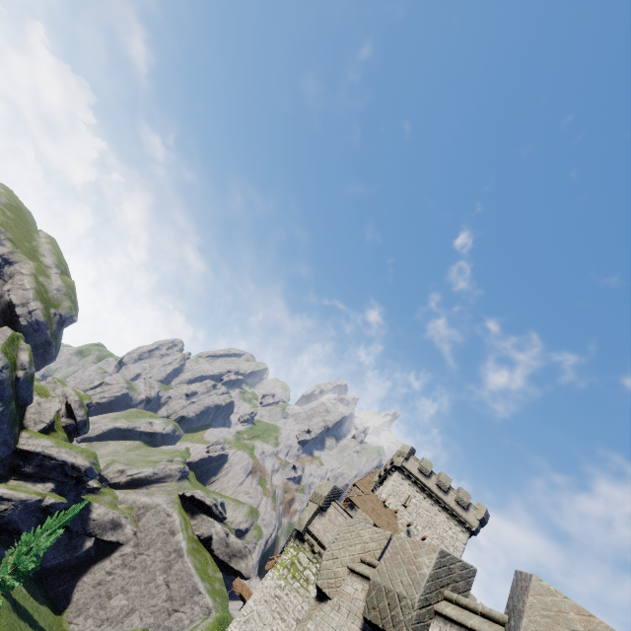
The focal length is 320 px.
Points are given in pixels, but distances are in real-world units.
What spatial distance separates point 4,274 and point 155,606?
63.1 meters

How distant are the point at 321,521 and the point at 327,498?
1491 mm

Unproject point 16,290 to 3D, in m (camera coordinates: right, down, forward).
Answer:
(-56.25, -4.73, 59.31)

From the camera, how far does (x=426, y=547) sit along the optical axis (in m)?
7.03

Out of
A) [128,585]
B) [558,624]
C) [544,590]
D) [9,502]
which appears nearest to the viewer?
[558,624]

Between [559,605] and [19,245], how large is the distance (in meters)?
89.0

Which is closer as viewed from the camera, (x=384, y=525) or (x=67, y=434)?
(x=384, y=525)

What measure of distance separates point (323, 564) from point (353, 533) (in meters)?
1.12

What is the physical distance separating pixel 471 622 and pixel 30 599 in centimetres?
6071

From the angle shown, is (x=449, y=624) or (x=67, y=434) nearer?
(x=449, y=624)

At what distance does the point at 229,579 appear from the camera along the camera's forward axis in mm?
62781

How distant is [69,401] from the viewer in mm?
53219

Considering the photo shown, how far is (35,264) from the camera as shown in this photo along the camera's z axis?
65375 mm

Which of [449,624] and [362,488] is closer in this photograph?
[449,624]

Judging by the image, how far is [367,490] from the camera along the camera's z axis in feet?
160

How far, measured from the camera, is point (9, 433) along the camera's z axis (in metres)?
41.2

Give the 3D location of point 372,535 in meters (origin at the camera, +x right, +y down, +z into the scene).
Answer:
(1.62, 6.30, 9.02)

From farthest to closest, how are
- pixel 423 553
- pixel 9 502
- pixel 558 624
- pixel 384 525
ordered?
pixel 9 502, pixel 384 525, pixel 423 553, pixel 558 624

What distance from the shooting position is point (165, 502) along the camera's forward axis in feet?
188

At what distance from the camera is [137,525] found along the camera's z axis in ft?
176

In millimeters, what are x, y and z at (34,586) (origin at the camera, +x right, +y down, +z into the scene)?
(-38894, 37395, 43594)

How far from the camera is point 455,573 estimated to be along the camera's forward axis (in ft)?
22.4

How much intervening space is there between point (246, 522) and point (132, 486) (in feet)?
85.8
